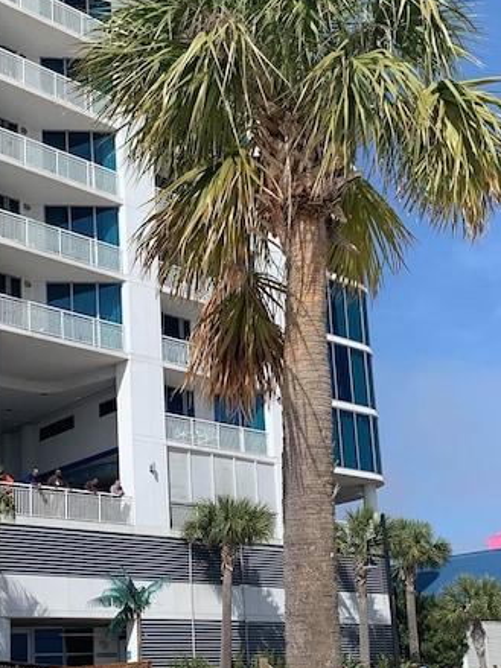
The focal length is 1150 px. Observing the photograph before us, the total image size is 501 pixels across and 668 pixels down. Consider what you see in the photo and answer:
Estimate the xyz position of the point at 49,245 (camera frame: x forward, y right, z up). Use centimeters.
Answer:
(3477, -607, 265)

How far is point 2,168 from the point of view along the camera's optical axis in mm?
34417

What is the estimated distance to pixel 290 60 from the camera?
10.5 meters

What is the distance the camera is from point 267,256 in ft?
35.8

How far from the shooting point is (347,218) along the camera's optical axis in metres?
11.5

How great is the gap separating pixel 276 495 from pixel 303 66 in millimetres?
28737

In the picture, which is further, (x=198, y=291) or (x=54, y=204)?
(x=54, y=204)

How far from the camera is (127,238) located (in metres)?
36.9

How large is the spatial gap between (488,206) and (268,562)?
27591 mm

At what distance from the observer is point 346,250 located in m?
11.6

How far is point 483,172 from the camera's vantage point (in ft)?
33.3

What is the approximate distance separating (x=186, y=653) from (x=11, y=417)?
11.0 meters

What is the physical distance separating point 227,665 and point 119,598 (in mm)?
3713

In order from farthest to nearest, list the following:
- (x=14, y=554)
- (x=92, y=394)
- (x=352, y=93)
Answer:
(x=92, y=394) → (x=14, y=554) → (x=352, y=93)

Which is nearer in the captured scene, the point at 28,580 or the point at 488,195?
the point at 488,195

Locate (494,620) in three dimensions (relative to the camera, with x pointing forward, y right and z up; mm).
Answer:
(45433, 9677, -11381)

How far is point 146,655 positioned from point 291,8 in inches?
988

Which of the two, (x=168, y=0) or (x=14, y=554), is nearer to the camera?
(x=168, y=0)

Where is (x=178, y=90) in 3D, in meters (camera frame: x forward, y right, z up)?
(9.98, -0.62, 2.07)

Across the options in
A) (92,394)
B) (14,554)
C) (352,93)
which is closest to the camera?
(352,93)

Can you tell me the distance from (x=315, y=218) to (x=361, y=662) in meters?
30.3

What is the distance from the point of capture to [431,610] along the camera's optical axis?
46.3m

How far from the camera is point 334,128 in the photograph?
9.78 metres
